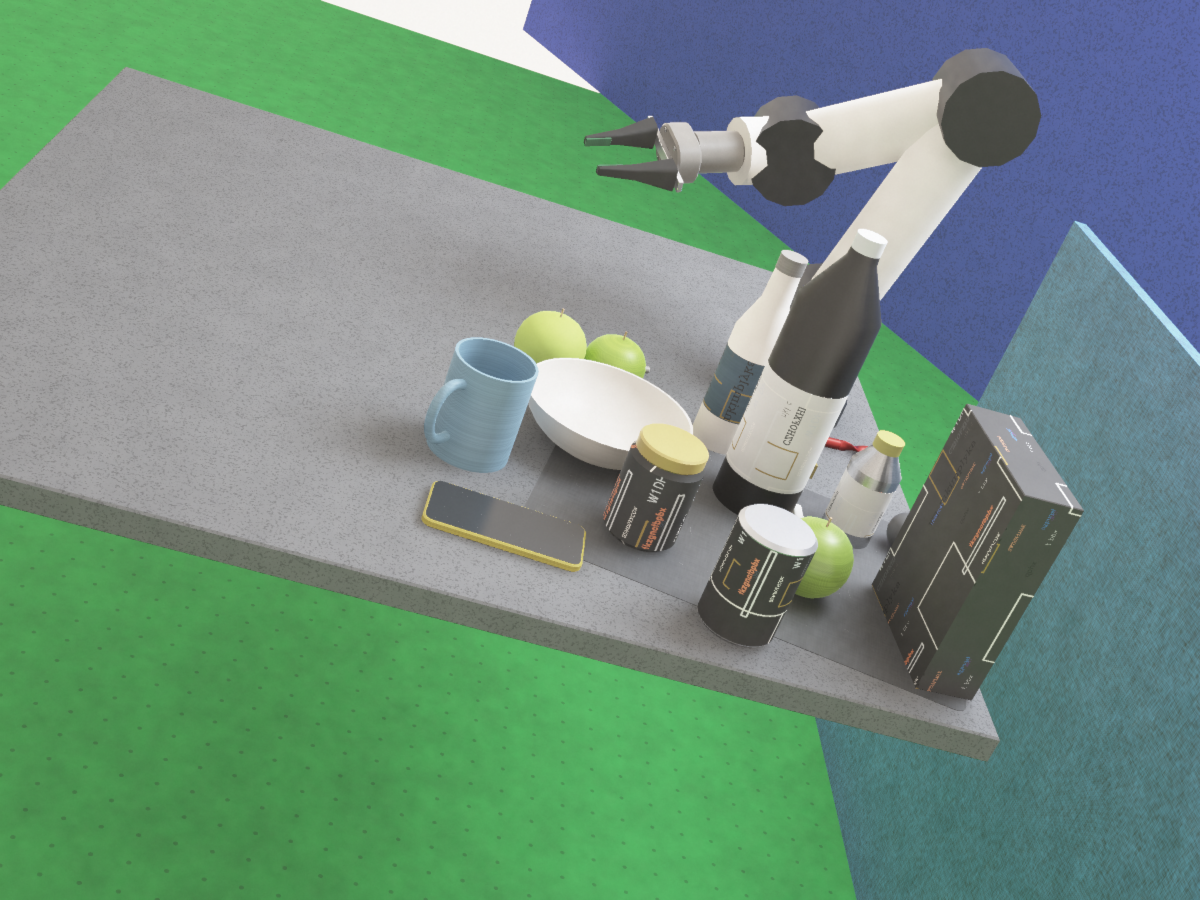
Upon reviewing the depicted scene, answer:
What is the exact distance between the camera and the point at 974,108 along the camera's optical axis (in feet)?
5.010

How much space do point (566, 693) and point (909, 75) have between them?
2.727m

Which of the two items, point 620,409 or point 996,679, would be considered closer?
point 620,409

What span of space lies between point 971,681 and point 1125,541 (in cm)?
55.7

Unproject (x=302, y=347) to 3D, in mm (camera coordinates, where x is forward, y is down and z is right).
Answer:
(1478, -105, -305)

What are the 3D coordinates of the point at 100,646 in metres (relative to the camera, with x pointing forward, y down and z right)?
(2.142, 0.292, -0.742)

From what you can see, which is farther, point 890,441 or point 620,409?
point 620,409

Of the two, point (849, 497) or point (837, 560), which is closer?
point (837, 560)

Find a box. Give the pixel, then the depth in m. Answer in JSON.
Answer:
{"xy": [973, 551], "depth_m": 1.272}

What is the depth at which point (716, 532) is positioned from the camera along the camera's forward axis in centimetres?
143.6

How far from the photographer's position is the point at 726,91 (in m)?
5.107

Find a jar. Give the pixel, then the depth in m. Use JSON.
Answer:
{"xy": [656, 487], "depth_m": 1.319}

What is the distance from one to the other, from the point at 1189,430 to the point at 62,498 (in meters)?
1.256

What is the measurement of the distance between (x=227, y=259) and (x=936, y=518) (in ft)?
2.670

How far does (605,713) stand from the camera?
2.404 m

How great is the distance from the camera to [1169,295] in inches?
146.08

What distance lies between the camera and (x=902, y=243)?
162.1 cm

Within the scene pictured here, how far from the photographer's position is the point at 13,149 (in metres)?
3.494

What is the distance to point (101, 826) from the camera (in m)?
1.862
